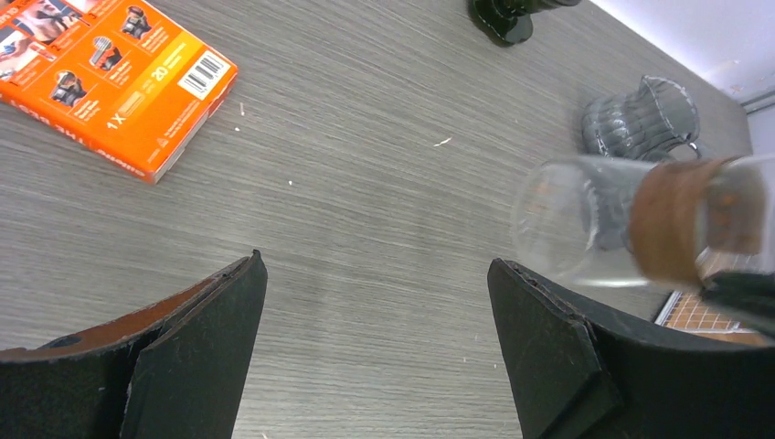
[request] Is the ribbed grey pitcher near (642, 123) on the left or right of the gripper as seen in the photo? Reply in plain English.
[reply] To center on the ribbed grey pitcher near (642, 123), the arm must translate right.
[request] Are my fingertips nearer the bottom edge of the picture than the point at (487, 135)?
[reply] Yes.
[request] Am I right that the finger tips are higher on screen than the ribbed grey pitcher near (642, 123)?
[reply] No.
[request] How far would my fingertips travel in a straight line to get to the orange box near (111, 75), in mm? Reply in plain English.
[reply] The gap between the jaw tips and the orange box near (111, 75) is about 224 mm.
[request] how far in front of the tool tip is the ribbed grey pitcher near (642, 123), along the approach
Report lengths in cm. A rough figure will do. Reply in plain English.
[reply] The remaining forward travel before the fingers are even with the ribbed grey pitcher near (642, 123) is 28 cm.
